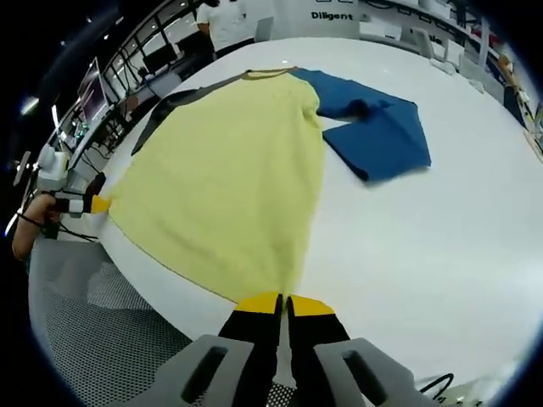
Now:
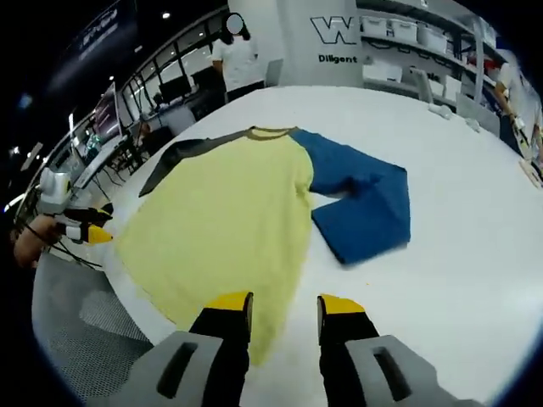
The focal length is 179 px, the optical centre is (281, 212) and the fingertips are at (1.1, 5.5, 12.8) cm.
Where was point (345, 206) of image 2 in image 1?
[357, 129]
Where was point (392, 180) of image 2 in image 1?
[402, 108]
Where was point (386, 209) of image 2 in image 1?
[401, 131]
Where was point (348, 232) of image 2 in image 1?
[365, 151]
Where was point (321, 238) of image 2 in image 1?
[336, 157]
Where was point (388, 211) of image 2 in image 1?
[403, 134]
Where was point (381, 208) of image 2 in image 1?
[395, 131]
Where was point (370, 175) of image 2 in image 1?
[379, 101]
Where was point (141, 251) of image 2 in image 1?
[135, 207]
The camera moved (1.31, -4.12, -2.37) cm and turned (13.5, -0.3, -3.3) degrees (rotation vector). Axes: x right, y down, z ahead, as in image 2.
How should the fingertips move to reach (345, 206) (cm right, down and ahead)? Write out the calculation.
Same point in image 1: (357, 129)
Lens distortion: too large to triangulate
Depth: about 22.2 cm
Right of the camera: about 8.3 cm
Down from the camera: about -0.7 cm
From the fingertips = (right, down, depth) - fingertips = (8.3, -0.7, 22.2) - (1.1, 5.5, 12.8) = (7.2, -6.2, 9.4) cm
Between the fingers? no
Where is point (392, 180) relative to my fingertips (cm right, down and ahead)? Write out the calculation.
Same point in image 1: (402, 108)
Lens distortion: too large to triangulate
Depth: about 22.4 cm
Right of the camera: about 16.3 cm
Down from the camera: about -4.7 cm
From the fingertips = (right, down, depth) - fingertips = (16.3, -4.7, 22.4) - (1.1, 5.5, 12.8) = (15.2, -10.2, 9.6) cm
Between the fingers? no
